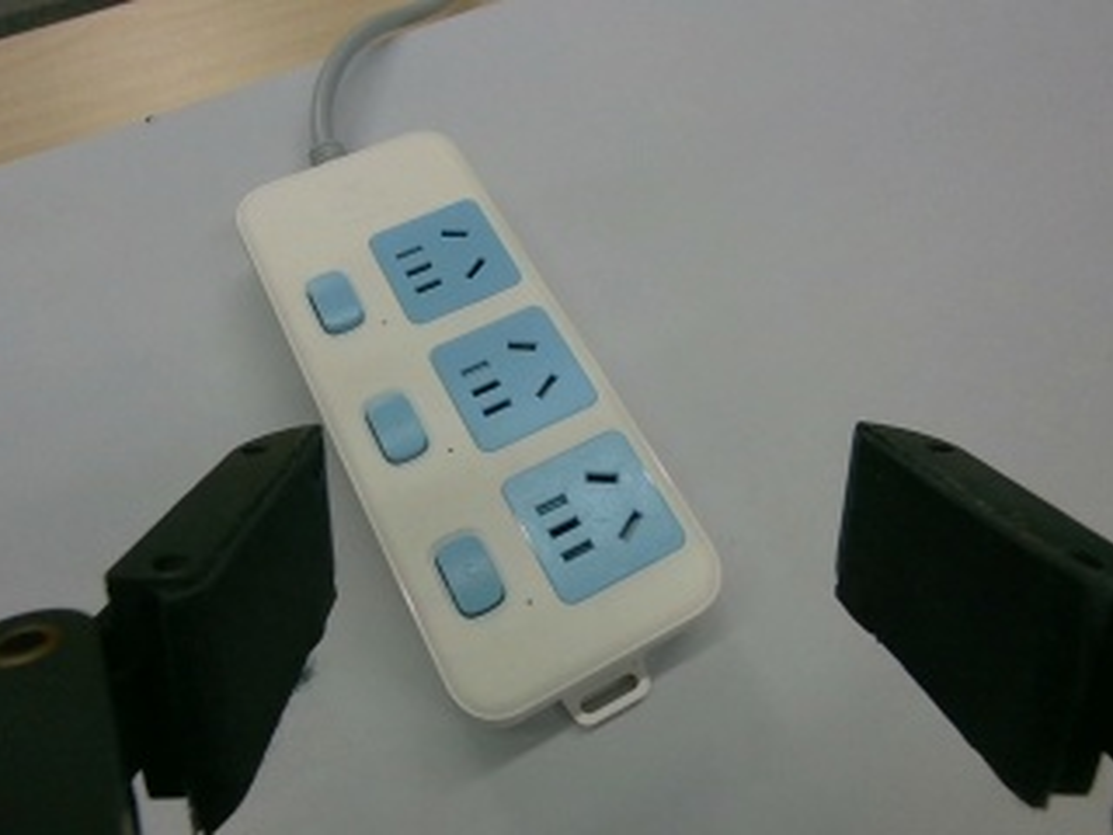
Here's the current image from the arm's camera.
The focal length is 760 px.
Prompt: From end to end, how long is the power strip (centimeters)?
Response: 17.5 centimeters.

Prompt: The power strip width (centimeters)?
Response: 6.9 centimeters.

Prompt: What's the depth to the power strip (centimeters)?
Response: 17.9 centimeters.

